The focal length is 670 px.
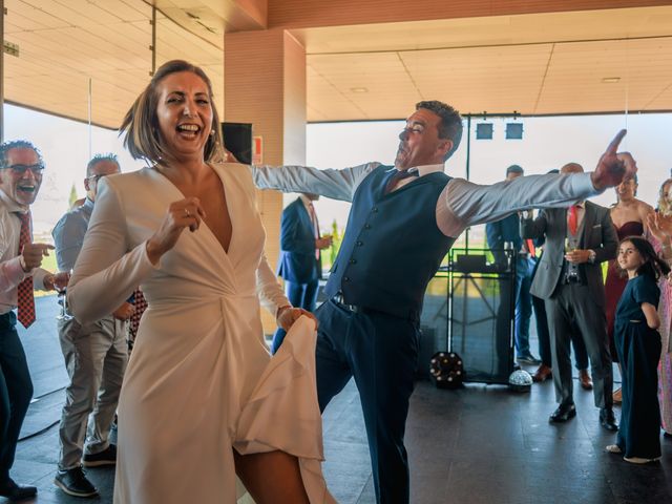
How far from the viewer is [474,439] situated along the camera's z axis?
4250mm

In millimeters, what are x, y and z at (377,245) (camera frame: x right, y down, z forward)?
(151, -25, 2463)

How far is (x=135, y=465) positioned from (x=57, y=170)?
4038 mm

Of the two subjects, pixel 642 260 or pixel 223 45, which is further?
pixel 223 45

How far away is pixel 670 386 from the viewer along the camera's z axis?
4.35 meters

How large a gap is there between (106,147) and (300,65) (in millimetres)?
2938

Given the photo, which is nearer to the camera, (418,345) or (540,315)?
(418,345)

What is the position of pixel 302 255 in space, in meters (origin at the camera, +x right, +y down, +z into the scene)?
(-0.30, 0.03, 6.18)

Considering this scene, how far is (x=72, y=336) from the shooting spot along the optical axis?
11.5ft

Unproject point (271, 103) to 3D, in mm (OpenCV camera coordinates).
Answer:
(-691, -1590, 7219)

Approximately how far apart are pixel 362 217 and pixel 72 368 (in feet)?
6.26

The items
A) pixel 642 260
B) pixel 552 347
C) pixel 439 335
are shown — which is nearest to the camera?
pixel 642 260

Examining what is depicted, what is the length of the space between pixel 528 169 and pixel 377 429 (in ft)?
21.8

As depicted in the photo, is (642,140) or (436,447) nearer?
(436,447)

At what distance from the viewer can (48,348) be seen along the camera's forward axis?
5.89m

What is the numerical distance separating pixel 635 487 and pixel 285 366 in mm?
2644

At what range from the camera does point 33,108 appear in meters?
4.82

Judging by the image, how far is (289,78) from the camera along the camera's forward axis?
735cm

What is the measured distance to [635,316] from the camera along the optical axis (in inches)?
150

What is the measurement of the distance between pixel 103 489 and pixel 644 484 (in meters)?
2.78

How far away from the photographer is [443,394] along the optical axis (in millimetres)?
5359

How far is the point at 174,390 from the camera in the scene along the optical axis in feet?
5.13

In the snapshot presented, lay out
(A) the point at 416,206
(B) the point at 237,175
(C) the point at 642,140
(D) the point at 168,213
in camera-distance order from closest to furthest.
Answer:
(D) the point at 168,213
(B) the point at 237,175
(A) the point at 416,206
(C) the point at 642,140
